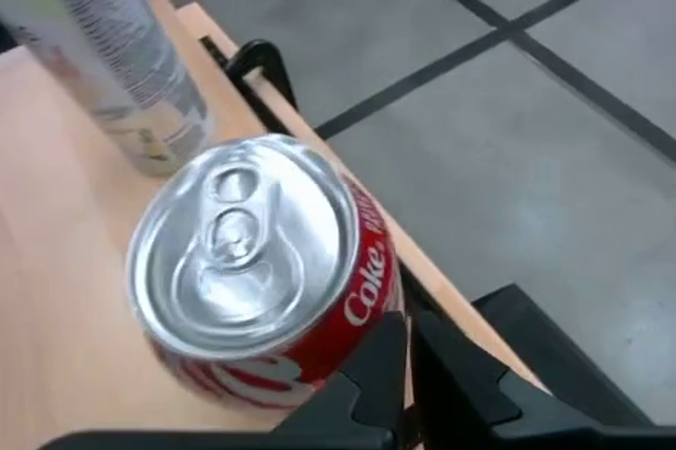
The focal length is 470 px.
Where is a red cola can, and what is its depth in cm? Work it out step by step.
Position in the image: (250, 273)
Edge pixels: (165, 362), (347, 180)
Apparent span = sqrt((347 - 165)^2 + (362 - 180)^2) = 257 px
Actual span ≈ 5.3 cm
Distance from the camera = focal length * actual span / apparent span = 470 * 5.3 / 257 = 9.7 cm
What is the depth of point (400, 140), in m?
1.559
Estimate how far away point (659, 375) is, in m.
1.127
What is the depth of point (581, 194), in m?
1.384
